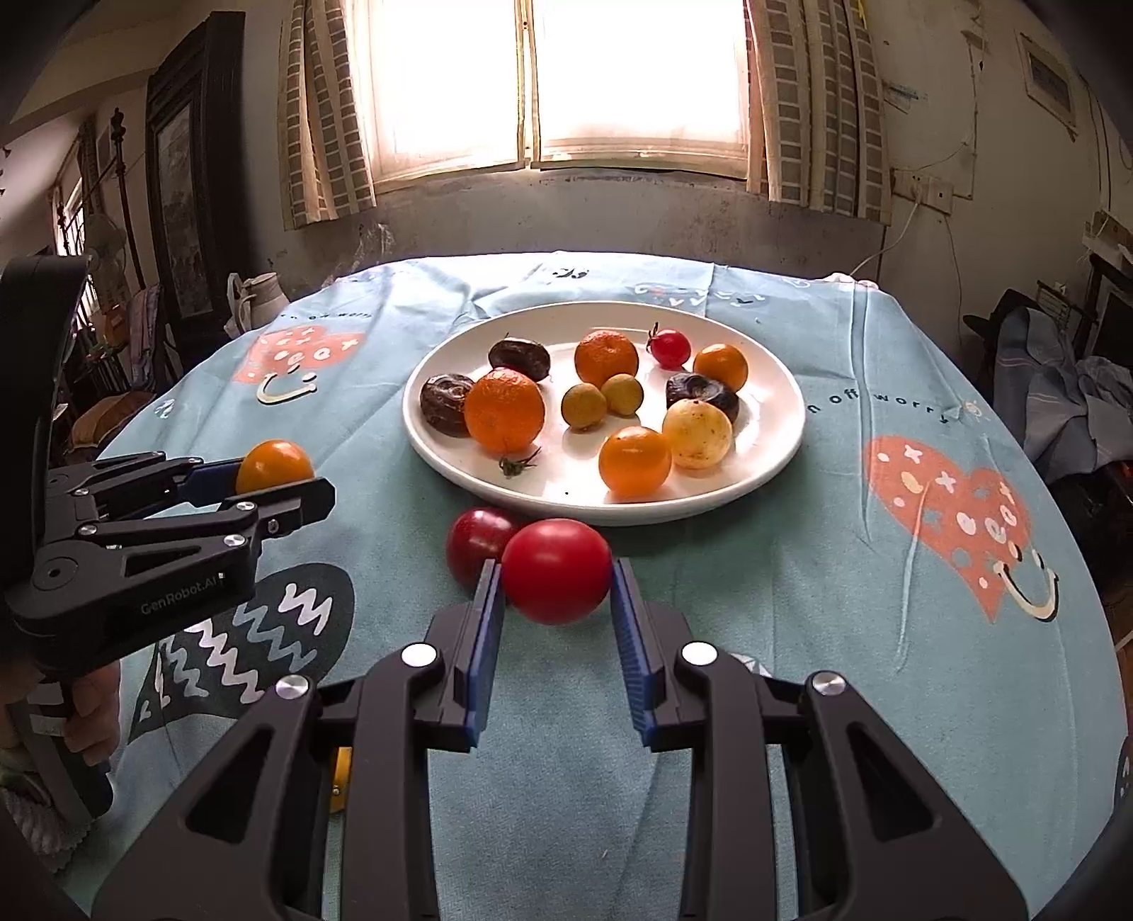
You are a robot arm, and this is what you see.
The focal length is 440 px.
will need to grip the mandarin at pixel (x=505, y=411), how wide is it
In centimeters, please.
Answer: Just about 4.5 centimeters.
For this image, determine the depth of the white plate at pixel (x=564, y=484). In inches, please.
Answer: Around 9.2 inches.
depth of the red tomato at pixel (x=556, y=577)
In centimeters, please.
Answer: About 11.1 centimeters.
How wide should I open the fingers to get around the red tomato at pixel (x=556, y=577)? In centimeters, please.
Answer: 2.9 centimeters
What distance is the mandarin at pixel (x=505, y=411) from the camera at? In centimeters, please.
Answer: Depth: 23.2 centimeters.
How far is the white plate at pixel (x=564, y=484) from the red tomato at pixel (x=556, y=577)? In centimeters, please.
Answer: I'd say 12.4 centimeters.
